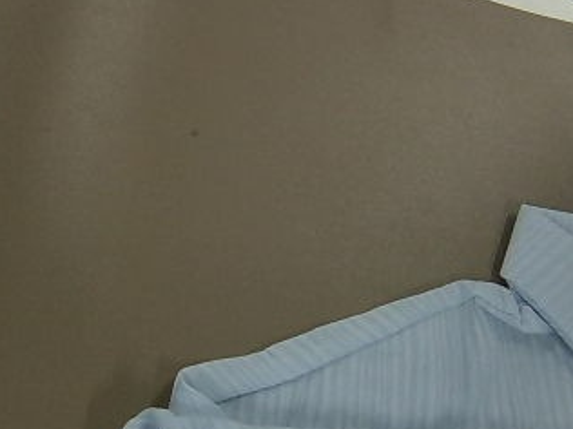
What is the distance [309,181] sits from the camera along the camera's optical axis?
36.4 centimetres

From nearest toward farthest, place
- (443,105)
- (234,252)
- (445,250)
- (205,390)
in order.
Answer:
(205,390), (234,252), (445,250), (443,105)

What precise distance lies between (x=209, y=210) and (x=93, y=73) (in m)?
0.08

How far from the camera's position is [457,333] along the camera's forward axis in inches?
13.94

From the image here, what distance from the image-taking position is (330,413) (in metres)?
0.33

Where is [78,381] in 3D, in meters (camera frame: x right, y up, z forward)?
(-0.076, -0.061, 0.304)

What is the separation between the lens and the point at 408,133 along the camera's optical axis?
1.278ft

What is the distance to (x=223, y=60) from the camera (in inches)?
14.83

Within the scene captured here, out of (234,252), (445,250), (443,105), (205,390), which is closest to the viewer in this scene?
(205,390)

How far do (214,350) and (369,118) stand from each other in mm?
131

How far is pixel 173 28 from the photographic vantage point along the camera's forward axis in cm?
37.6

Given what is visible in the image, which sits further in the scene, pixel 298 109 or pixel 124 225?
pixel 298 109

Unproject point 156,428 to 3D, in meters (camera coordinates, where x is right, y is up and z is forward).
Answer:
(-0.045, -0.075, 0.292)

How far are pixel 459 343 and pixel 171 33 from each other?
7.18 inches

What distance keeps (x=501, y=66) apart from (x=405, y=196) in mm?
94

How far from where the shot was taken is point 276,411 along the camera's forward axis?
321 millimetres

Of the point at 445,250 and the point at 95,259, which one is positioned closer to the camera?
the point at 95,259

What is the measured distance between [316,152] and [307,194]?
0.069ft

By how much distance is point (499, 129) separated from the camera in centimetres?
40.5

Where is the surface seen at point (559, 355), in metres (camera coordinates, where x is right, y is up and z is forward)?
(0.114, -0.060, 0.364)

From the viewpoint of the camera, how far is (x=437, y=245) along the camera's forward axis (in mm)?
371

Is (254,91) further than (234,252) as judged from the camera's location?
Yes

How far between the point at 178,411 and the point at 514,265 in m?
0.16
